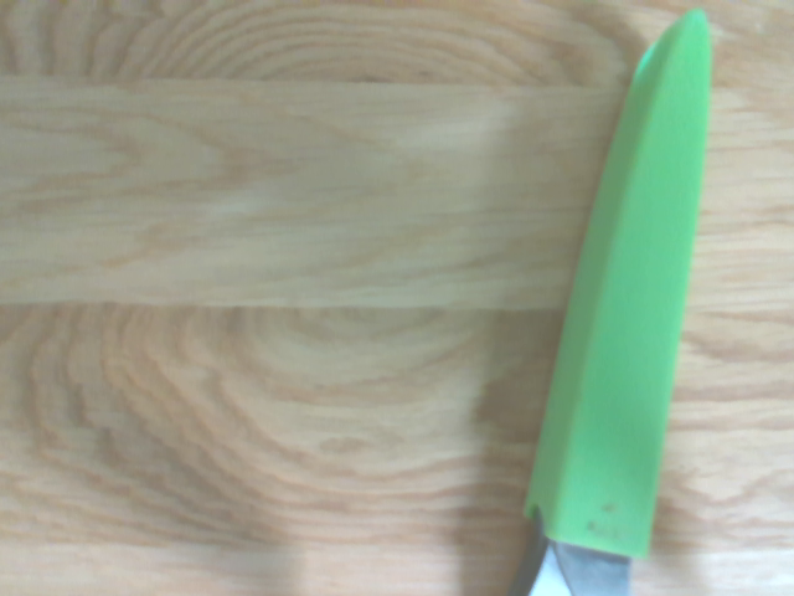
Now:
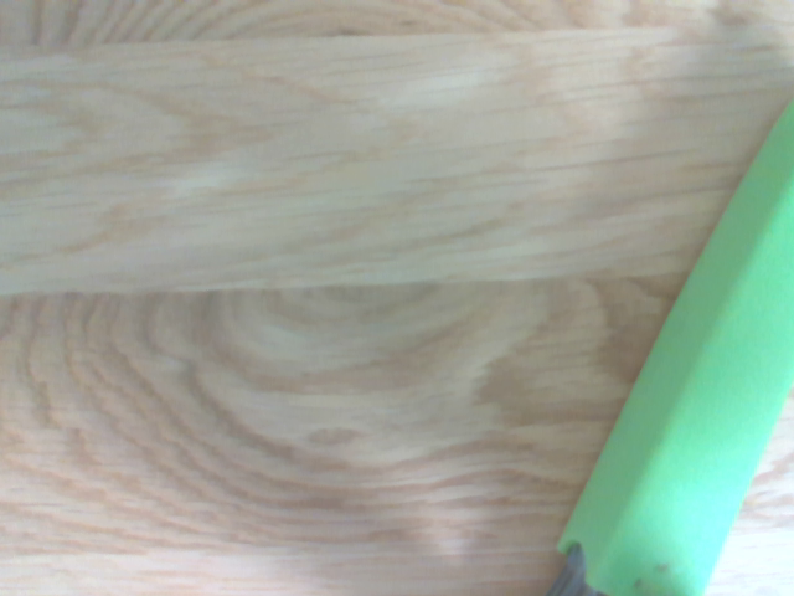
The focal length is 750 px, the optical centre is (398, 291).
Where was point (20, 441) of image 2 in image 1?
[54, 438]
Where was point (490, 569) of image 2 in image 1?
[481, 572]
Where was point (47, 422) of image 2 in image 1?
[81, 421]
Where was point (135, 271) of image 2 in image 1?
[168, 286]
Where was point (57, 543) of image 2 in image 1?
[84, 533]
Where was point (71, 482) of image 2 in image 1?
[99, 477]
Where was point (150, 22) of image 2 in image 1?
[193, 62]
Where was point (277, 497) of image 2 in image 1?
[288, 498]
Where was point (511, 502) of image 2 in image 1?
[502, 511]
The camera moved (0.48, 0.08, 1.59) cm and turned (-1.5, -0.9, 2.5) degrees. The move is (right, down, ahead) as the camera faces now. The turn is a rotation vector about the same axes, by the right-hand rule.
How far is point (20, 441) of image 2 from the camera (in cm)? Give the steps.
Same point in image 1: (54, 438)
Lens distortion: small
Without the rotation = (54, 438) rotated by (1.5, 0.9, -2.5) degrees = (76, 431)
Parallax in x = 76 - 20 = 56 px
Pixels from centre = 76 - 398 = -322 px
Depth = (focal length * move right - pixels from centre * move ahead) / parallax = (750 * 0.48 - (-322) * 1.59) / 56 = (360 - (-511.98)) / 56 = 871.98 / 56 = 15.6 cm
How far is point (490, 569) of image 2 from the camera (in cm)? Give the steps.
Same point in image 1: (481, 572)
Lens distortion: small
Without the rotation = (481, 572) rotated by (1.5, 0.9, -2.5) degrees = (504, 546)
Parallax in y = 546 - 569 = -23 px
Pixels from centre = 546 - 291 = 255 px
Depth = (focal length * move down - pixels from centre * move ahead) / parallax = (750 * 0.08 - 255 * 1.59) / (-23) = (60 - 405.45) / (-23) = -345.45 / (-23) = 15.0 cm
